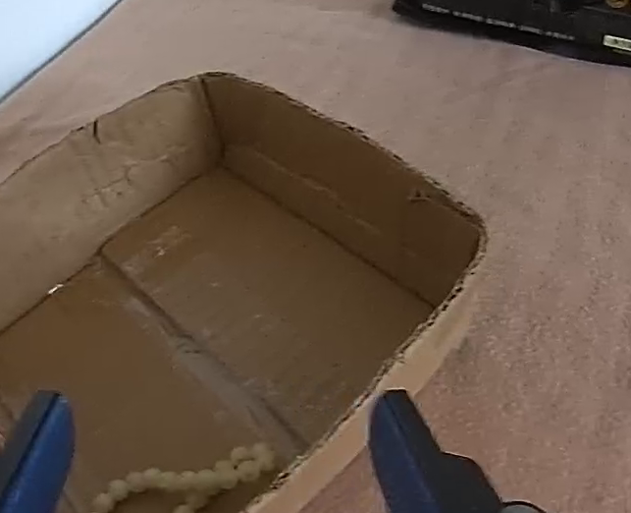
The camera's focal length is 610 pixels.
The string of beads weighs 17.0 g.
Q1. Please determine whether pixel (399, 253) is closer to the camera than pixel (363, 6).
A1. yep

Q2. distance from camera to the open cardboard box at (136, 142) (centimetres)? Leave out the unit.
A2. 27

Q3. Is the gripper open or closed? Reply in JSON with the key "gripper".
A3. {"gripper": "open"}

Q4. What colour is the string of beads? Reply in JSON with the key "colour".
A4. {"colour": "cream"}

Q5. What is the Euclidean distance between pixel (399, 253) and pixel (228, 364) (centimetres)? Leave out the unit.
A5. 8

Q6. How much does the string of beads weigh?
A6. The string of beads weighs 17.0 g.

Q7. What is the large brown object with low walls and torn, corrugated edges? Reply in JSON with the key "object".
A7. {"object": "cardboard box"}

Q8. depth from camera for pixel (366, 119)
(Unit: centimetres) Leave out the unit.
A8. 34

